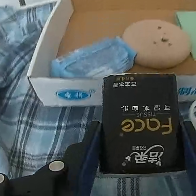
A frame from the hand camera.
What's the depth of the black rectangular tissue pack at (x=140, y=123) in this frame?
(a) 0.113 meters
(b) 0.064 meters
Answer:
a
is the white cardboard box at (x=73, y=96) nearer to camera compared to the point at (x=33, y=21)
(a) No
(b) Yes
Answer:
b
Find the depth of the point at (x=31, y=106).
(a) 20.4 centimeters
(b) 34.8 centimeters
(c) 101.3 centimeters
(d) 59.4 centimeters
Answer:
a
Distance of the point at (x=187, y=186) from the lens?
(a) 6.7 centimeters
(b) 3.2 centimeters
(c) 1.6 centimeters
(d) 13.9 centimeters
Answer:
d
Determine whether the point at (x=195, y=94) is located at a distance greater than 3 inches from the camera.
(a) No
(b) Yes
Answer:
b
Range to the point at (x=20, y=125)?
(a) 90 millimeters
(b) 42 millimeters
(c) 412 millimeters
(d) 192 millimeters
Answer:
d
